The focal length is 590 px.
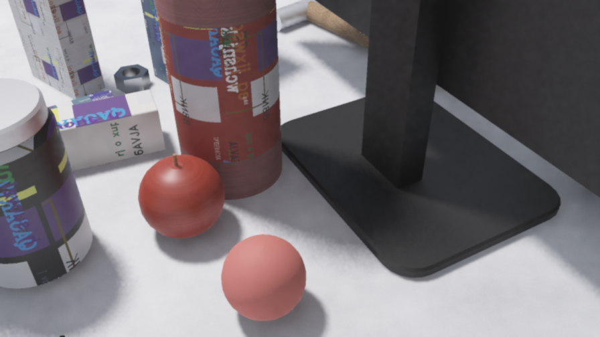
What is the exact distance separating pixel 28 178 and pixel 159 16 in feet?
0.472

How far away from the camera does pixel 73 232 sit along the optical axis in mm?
423

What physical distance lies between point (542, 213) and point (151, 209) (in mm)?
302

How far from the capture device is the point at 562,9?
12.90 inches

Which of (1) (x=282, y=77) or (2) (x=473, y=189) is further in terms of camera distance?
(1) (x=282, y=77)

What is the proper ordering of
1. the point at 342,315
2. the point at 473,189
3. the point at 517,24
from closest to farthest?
the point at 517,24, the point at 342,315, the point at 473,189

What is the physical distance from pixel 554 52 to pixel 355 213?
0.636ft

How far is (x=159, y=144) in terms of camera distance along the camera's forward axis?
550 millimetres

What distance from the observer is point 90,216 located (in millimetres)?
486

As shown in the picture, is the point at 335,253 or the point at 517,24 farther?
the point at 335,253

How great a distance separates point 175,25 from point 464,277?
273 mm

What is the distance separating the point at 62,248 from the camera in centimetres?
41.8

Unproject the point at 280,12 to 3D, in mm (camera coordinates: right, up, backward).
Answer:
(-24, 194, -738)

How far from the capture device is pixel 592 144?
0.337 m

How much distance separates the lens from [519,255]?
0.447 meters

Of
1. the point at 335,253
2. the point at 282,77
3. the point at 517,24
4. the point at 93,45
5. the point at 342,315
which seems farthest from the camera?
the point at 282,77

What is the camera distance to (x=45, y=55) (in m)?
0.621

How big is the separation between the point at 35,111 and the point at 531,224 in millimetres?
366

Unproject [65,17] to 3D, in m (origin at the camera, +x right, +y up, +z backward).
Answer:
(-0.228, 0.147, -0.578)

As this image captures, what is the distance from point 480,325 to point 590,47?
0.191 metres

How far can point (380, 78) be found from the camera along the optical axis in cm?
46.4

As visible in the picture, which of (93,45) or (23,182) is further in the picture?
(93,45)

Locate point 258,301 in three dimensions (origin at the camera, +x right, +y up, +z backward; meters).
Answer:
(-0.026, -0.083, -0.370)
